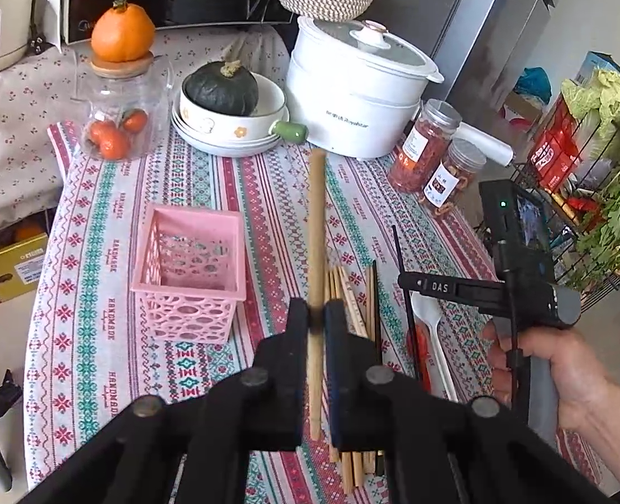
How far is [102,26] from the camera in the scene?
0.888 feet

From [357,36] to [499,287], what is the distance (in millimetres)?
421

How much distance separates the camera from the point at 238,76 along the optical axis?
15.83 inches

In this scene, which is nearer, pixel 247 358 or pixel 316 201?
pixel 316 201

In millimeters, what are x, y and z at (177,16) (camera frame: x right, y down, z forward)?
(-218, -374, 429)

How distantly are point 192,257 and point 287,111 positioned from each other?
29.8 centimetres

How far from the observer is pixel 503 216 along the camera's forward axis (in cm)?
22.3

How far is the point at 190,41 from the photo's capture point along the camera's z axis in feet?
1.685

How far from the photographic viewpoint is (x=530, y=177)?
0.511 meters

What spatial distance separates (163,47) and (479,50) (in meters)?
0.629

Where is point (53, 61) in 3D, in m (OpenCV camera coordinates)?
(-0.399, -0.281, 0.357)

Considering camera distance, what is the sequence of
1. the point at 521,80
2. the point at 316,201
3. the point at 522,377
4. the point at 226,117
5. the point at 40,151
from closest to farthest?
the point at 316,201 → the point at 522,377 → the point at 226,117 → the point at 40,151 → the point at 521,80

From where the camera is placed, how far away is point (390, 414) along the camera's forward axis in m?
0.071

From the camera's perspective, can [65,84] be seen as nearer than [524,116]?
Yes

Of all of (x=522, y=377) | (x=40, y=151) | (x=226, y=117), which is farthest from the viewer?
(x=40, y=151)

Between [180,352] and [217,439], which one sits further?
[180,352]

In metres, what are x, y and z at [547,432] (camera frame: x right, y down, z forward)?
(0.171, 0.137, 0.181)

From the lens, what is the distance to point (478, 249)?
1.585ft

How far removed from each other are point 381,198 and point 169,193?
294mm

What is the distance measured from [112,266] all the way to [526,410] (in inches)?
14.96

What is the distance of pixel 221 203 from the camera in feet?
1.299

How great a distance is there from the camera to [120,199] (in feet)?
1.149

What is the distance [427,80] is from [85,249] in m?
0.494
